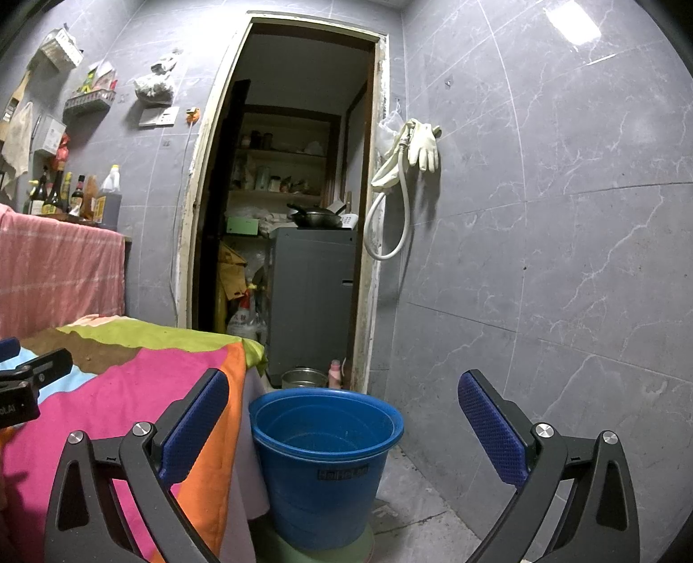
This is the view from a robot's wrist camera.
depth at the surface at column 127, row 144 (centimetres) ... 73
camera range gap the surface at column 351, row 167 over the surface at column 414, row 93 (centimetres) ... 96
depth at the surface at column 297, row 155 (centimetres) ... 218
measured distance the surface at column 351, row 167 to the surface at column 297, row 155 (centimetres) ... 56
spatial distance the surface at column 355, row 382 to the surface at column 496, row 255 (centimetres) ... 77
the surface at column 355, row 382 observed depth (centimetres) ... 110
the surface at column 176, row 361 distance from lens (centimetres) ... 35
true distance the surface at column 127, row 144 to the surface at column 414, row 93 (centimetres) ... 123
